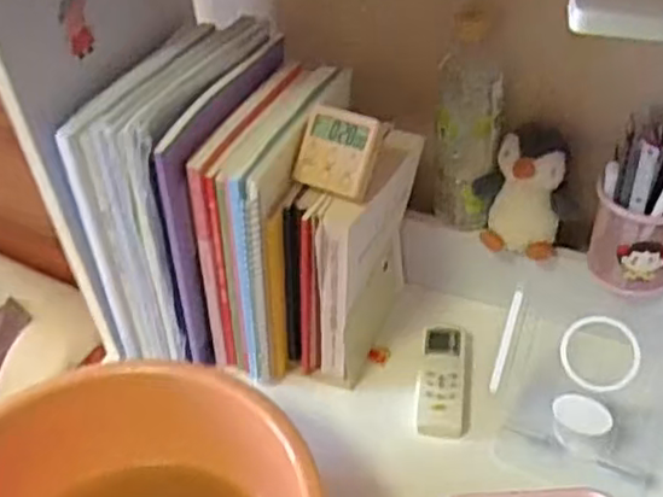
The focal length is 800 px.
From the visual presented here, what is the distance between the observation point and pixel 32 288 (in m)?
1.106

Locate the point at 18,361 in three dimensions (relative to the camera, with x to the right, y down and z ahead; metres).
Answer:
(-0.393, 0.142, 1.019)

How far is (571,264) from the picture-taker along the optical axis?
0.769 metres

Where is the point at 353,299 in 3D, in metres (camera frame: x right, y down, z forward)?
(0.020, 0.048, 0.740)

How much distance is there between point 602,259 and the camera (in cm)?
74.3

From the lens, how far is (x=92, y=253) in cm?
73.0

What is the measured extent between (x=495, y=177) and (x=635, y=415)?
0.253 m

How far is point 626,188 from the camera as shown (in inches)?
26.27

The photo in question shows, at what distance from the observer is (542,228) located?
2.458ft

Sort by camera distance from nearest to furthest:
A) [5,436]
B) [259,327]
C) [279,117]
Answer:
[5,436]
[279,117]
[259,327]

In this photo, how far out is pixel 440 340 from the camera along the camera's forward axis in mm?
796

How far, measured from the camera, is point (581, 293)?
76.2 centimetres

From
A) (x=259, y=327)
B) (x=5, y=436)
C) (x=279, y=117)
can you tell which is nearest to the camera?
(x=5, y=436)

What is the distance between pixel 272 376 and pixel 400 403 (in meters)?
0.133

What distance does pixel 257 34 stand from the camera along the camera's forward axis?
0.747m

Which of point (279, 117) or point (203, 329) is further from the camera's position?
point (203, 329)

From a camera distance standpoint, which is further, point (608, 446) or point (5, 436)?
point (608, 446)

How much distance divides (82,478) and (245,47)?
0.400 metres

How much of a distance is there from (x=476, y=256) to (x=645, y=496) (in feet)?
0.924

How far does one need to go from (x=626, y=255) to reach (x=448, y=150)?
0.190 meters

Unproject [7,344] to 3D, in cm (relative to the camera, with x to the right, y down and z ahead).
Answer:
(-41.4, 12.3, 103.8)

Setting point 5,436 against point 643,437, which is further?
point 643,437

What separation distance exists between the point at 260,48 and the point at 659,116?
36.6 cm
